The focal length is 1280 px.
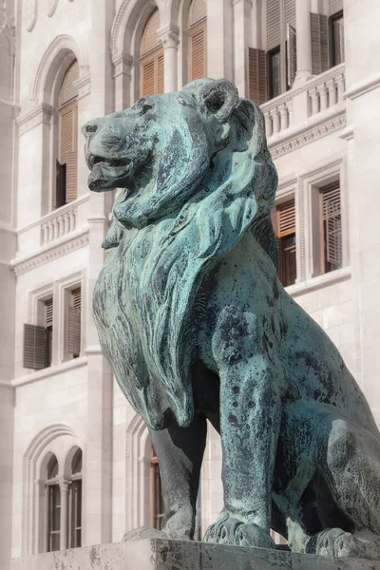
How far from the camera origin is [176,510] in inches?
145

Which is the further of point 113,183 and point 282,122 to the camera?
point 282,122

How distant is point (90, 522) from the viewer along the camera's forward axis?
21422mm

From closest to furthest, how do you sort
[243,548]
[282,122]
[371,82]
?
[243,548]
[371,82]
[282,122]

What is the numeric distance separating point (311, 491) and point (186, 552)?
663 mm

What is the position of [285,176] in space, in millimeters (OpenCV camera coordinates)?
(1467, -1671, 19641)

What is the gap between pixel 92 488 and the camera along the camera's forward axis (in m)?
21.7

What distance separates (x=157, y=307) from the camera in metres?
3.57

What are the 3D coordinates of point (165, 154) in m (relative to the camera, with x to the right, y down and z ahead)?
(-0.07, -0.38, 3.68)

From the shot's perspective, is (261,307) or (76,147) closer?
(261,307)

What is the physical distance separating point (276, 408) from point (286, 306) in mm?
348

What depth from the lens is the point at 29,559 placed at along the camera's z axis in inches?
142

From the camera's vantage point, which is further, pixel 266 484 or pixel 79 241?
pixel 79 241

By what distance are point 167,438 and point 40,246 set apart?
21.5 meters

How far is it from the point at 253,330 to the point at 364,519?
644 mm

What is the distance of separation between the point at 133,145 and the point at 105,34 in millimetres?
20735

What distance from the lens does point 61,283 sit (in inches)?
963

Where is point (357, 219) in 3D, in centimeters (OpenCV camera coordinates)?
(216, -84, 1648)

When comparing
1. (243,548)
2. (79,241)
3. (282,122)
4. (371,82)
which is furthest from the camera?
(79,241)

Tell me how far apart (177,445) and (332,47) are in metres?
16.8

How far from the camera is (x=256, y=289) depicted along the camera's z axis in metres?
3.63

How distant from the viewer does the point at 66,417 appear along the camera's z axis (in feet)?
76.9

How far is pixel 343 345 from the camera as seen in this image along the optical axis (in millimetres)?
17266
